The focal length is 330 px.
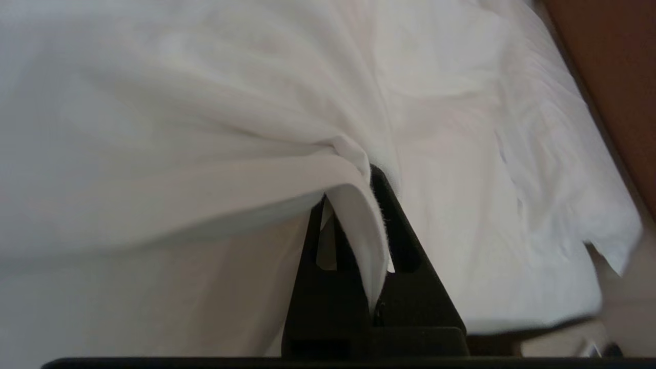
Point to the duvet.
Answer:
(205,128)

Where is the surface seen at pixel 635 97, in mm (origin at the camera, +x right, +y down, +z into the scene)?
(810, -235, 868)

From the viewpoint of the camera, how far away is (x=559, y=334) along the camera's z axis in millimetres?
752

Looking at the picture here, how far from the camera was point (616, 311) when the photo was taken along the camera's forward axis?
93.1 cm

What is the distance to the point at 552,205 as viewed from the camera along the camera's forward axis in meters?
0.660

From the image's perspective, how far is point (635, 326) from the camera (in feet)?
2.941

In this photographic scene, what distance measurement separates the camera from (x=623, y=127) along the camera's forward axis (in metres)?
0.892

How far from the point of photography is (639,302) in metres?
0.895

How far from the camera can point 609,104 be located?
91.4 cm

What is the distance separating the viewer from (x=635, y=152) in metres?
0.877
